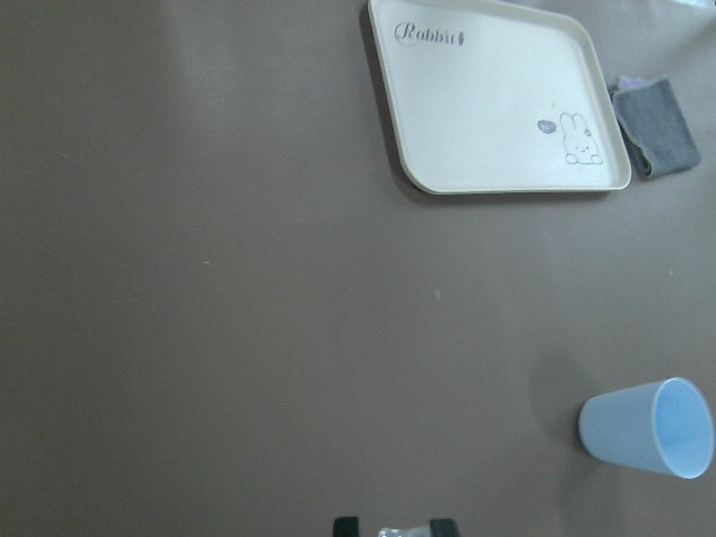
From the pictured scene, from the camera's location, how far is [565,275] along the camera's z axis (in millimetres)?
520

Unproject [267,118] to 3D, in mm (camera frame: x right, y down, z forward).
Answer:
(-73, -124, 420)

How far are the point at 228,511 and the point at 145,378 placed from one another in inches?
3.93

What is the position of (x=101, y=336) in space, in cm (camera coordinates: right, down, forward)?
(-16.1, 4.1, 32.6)

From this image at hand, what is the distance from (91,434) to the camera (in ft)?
1.02

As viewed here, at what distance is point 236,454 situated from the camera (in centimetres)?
34.2

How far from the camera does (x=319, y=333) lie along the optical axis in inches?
15.34

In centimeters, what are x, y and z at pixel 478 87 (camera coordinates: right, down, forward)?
(12.3, -18.9, 53.6)

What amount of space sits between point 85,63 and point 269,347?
240 mm

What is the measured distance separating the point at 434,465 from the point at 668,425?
0.22m

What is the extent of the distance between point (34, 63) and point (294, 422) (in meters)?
0.30

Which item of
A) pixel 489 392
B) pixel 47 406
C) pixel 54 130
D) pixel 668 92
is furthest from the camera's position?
pixel 668 92

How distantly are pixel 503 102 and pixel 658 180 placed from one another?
240mm

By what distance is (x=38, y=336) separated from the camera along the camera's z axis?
0.31m

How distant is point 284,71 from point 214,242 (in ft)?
0.55

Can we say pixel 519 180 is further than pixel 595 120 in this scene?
No

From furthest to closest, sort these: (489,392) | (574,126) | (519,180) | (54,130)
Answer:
(574,126), (519,180), (489,392), (54,130)

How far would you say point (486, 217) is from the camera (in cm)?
49.5

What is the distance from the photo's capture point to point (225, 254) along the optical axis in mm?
375

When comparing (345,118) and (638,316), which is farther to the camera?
(638,316)

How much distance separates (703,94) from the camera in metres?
0.74

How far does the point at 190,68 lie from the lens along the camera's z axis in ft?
1.32

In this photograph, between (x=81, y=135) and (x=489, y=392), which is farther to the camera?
(x=489, y=392)
